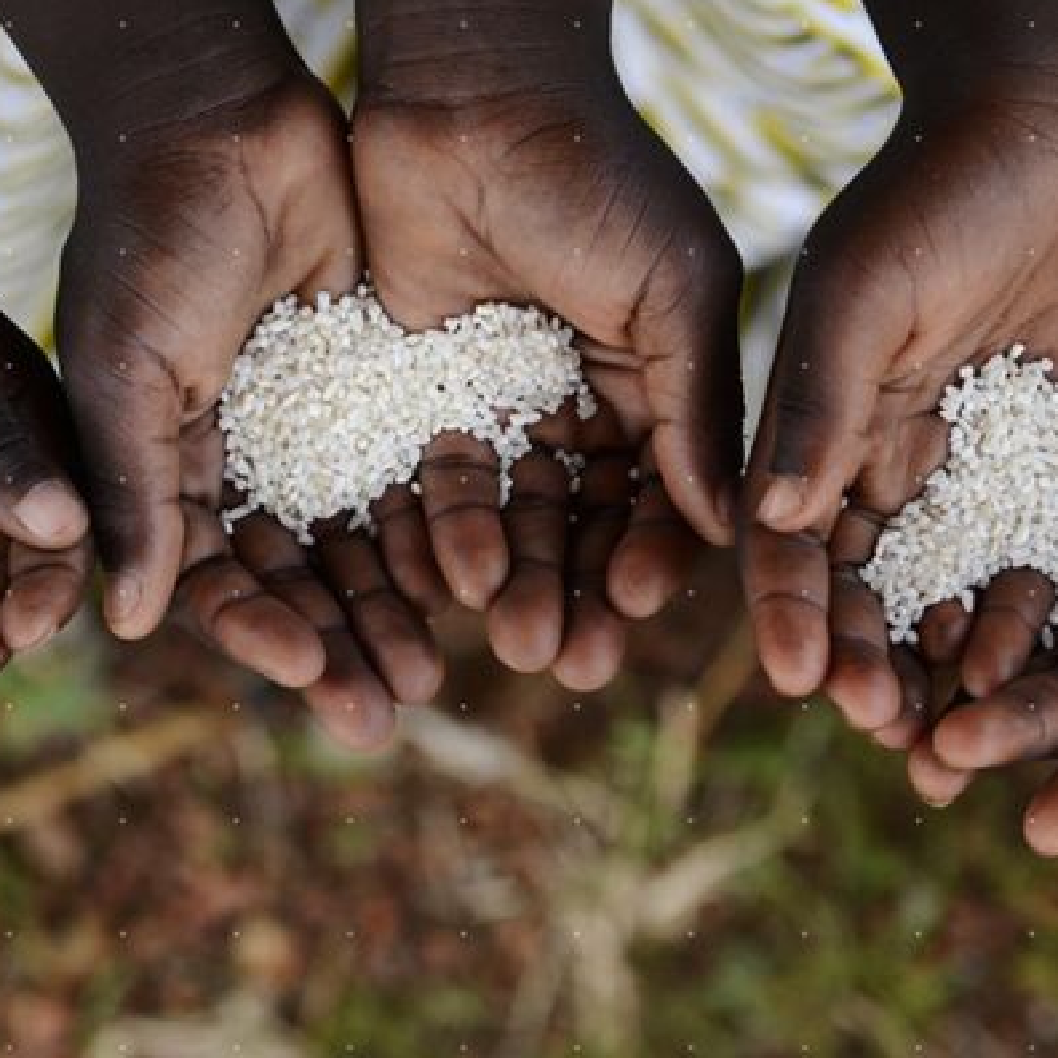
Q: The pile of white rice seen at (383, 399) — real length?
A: 8.2cm.
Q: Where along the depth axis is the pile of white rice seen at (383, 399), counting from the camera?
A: 63.7cm.
